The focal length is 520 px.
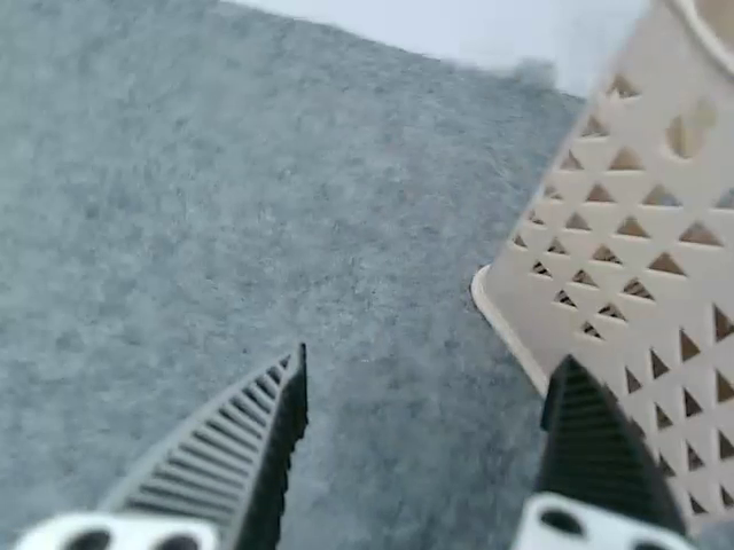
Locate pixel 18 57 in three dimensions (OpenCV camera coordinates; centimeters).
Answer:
(-18.6, -11.7, 28.8)

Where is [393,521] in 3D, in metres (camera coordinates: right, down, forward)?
(0.016, 0.103, 0.214)

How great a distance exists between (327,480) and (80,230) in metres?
0.158

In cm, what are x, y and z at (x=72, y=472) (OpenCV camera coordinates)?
(-10.7, 7.7, 19.9)

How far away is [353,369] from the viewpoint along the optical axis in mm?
238

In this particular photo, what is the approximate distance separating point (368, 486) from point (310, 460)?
1.06 inches

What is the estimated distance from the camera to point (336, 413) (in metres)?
0.229

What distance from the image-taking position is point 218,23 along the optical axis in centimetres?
32.2

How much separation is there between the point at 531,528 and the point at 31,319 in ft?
0.724

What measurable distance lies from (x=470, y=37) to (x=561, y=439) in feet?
1.050

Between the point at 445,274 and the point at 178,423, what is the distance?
0.475 ft

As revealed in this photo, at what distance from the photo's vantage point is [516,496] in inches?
8.85

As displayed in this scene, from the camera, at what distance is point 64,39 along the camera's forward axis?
298mm

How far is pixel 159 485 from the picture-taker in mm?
81

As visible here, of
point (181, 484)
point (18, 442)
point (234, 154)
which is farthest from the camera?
point (234, 154)

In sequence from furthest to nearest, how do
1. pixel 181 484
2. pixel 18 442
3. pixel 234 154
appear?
pixel 234 154 > pixel 18 442 > pixel 181 484

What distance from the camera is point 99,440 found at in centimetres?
20.6

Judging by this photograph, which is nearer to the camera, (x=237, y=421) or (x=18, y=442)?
(x=237, y=421)

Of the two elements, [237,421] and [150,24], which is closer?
[237,421]

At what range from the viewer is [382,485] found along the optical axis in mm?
221

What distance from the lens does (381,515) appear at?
0.704ft

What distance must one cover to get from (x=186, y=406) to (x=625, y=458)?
174 millimetres
